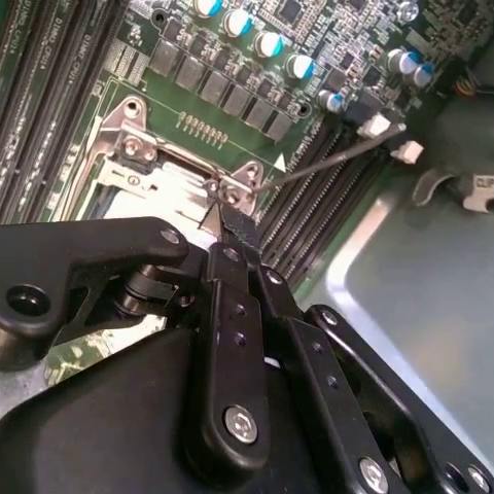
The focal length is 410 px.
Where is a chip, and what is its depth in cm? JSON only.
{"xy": [190, 72], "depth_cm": 14.7}
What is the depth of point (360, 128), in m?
0.16
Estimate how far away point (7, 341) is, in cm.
6.1
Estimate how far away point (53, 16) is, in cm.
13.5
